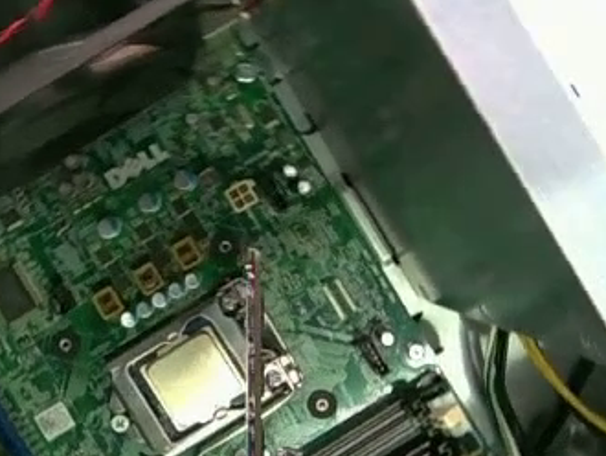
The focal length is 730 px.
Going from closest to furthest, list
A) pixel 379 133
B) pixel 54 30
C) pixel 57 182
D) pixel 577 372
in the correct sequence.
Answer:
1. pixel 54 30
2. pixel 379 133
3. pixel 57 182
4. pixel 577 372

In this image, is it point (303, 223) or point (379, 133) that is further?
point (303, 223)

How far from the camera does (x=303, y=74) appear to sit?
0.28 metres

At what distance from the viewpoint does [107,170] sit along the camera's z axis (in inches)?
11.25

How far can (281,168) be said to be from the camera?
0.29m

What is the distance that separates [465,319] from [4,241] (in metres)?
0.19

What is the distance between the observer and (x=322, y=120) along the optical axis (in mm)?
291

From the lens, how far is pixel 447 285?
264 mm

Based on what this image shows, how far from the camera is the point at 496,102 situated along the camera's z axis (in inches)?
6.32

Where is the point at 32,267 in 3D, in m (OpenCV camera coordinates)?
(-0.108, 0.016, 0.281)

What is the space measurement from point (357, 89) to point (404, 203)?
0.150ft

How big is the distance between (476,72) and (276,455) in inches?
7.46

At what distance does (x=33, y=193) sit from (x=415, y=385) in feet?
0.57

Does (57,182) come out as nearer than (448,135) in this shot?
No

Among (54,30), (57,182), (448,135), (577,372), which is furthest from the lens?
(577,372)

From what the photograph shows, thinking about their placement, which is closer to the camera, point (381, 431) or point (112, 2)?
point (112, 2)

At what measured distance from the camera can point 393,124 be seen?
0.705ft

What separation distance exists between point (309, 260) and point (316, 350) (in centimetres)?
3.7

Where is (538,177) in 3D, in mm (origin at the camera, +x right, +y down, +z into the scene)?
(50, -11, 162)

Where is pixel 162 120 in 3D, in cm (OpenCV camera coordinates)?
(-5.7, -4.3, 28.9)

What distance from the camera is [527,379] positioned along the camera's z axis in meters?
0.32

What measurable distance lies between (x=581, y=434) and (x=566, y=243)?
196 millimetres

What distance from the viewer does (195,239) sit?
29.1 cm
